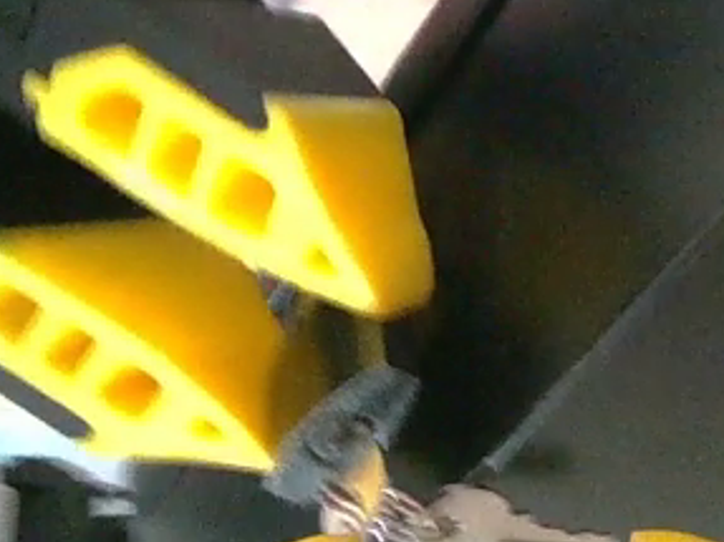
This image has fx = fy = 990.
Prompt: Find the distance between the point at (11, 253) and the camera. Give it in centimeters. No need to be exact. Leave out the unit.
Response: 17

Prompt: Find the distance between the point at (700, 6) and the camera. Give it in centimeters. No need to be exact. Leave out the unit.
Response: 13

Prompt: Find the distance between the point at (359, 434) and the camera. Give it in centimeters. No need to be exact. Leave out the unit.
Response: 15

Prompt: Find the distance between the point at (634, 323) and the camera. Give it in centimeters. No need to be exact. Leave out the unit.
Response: 14

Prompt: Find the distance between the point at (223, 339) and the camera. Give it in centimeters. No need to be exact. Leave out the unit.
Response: 18

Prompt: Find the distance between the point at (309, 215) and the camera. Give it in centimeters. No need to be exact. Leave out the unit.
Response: 15

